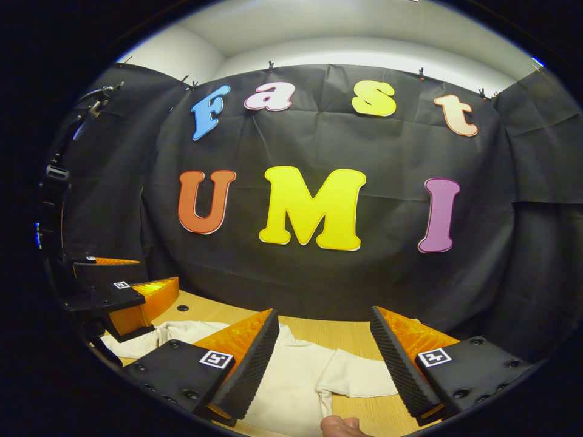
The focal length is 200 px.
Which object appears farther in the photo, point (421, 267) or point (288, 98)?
point (288, 98)

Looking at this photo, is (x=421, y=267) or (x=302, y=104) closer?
(x=421, y=267)

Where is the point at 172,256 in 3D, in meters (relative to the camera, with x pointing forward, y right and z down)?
(0.859, -0.633, 0.212)

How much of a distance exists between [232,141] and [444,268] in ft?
3.466

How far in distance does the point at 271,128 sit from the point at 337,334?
0.932 meters

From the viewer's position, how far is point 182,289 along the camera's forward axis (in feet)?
2.803

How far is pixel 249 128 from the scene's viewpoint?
2.423ft

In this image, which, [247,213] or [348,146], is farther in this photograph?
[247,213]

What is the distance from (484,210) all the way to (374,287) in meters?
0.587

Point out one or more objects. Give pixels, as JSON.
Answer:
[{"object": "sleeve", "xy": [357, 380]}, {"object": "garment", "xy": [294, 376]}]

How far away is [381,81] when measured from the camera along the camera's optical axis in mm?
600

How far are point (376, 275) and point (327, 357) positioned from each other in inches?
14.98

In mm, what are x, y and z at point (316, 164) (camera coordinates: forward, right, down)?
(678, 87, -222)

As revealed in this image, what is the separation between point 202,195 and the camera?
2.623ft

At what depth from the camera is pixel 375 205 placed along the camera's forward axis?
0.626 m

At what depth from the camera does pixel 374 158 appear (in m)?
0.624

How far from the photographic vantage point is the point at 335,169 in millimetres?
662

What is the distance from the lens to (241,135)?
0.749 meters
